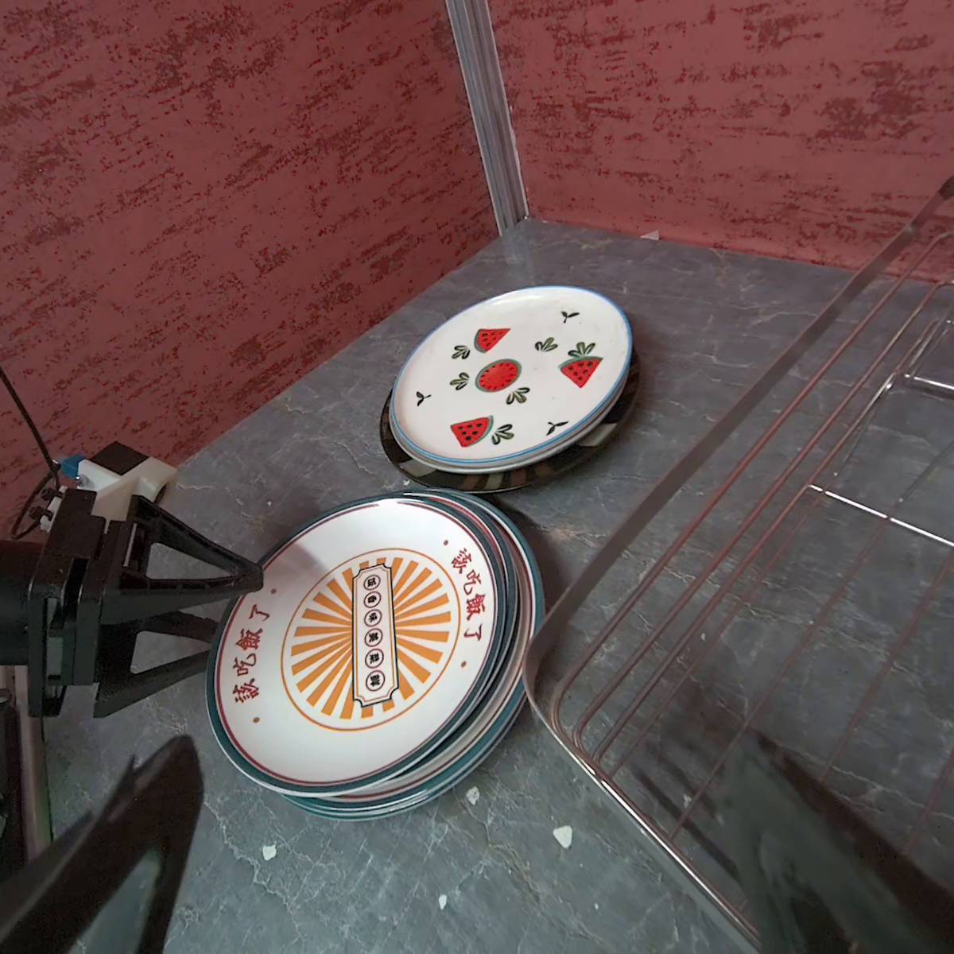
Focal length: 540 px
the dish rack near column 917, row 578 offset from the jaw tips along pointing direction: 167 mm
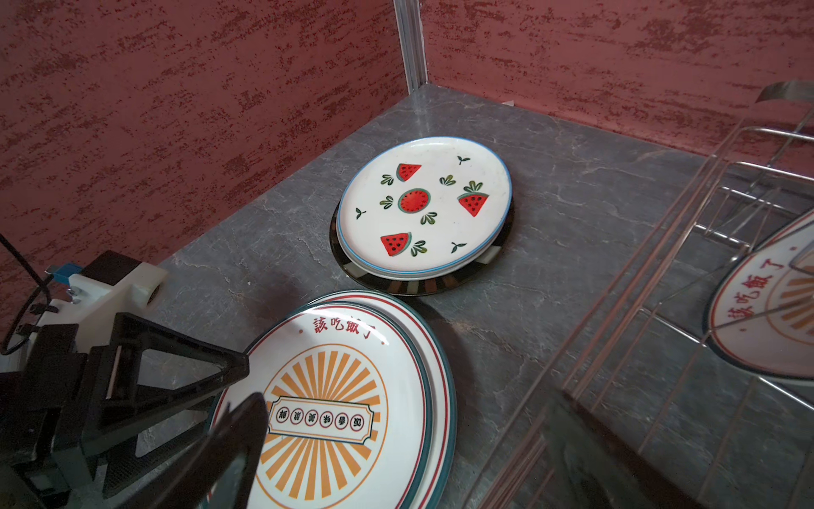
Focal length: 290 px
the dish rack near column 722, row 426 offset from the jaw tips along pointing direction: 65 mm
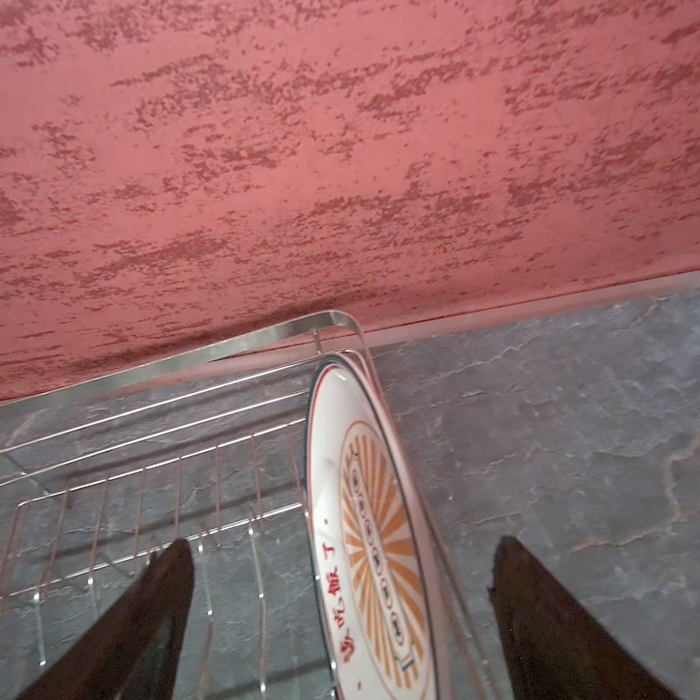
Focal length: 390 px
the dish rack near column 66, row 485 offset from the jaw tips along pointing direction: 189 mm
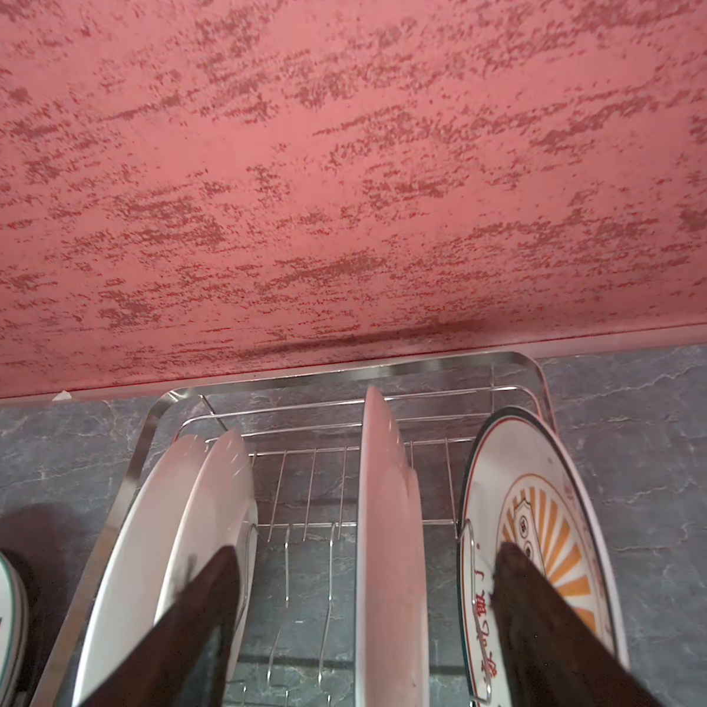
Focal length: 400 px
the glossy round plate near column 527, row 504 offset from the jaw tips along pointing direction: 99 mm
